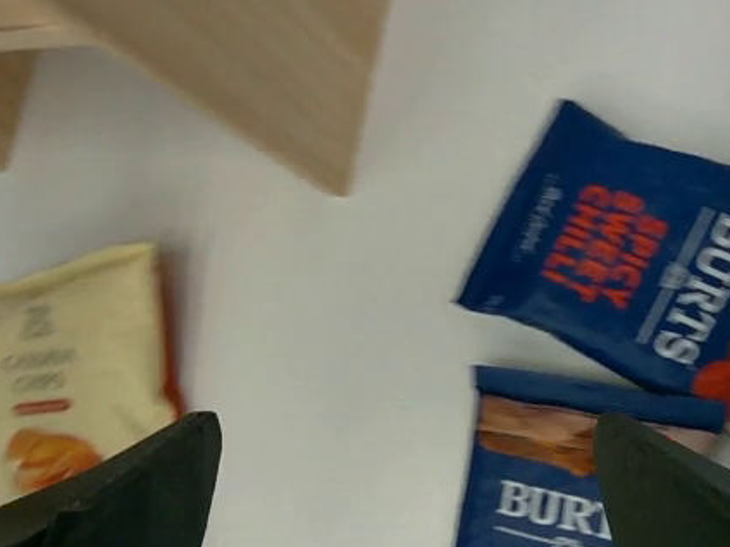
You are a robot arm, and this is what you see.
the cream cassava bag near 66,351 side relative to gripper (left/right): left
